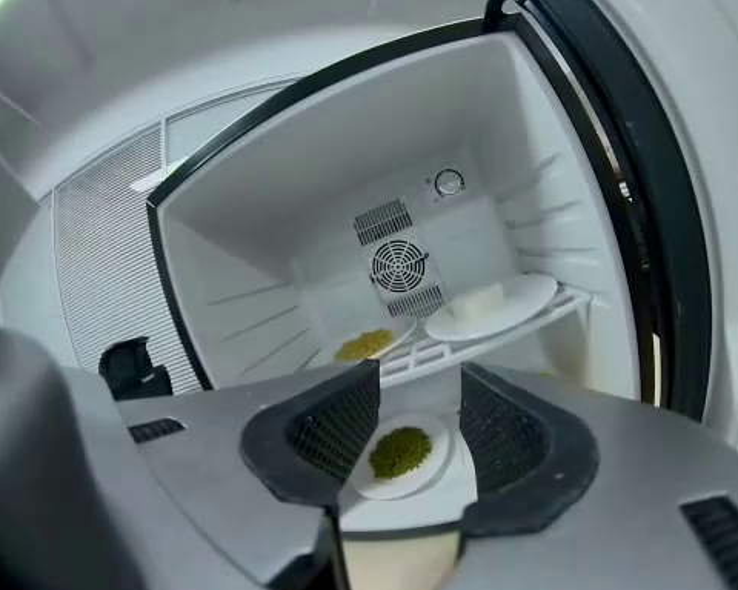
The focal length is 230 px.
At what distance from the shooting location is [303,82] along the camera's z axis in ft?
0.444

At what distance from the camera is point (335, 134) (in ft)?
0.603

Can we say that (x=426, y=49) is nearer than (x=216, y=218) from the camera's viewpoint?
Yes

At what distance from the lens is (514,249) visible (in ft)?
0.952

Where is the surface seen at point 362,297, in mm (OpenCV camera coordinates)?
(-11, 4, 383)

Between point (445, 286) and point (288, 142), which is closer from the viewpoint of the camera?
point (288, 142)

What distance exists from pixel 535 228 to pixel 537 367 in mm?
248

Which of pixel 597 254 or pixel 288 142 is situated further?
pixel 288 142

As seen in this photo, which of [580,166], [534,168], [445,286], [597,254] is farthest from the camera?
[445,286]

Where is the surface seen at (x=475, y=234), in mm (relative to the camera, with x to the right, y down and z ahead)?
(158, -88, 311)

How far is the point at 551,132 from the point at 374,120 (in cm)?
15.4

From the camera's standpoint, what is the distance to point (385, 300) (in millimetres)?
371

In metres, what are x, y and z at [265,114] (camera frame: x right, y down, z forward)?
(-0.090, -0.137, 0.149)

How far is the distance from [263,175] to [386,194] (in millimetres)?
186

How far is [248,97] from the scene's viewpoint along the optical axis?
113.6cm

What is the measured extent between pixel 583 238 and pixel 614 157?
7.4cm

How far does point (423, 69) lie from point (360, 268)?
0.932 ft

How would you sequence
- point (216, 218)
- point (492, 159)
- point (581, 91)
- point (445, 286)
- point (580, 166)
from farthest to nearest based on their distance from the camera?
point (445, 286) > point (216, 218) > point (492, 159) > point (580, 166) > point (581, 91)

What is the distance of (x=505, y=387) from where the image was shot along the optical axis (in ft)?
0.246

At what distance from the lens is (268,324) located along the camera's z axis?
314mm

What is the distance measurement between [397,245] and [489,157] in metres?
0.182

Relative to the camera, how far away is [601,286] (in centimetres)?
13.1

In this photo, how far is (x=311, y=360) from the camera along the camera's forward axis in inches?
14.25
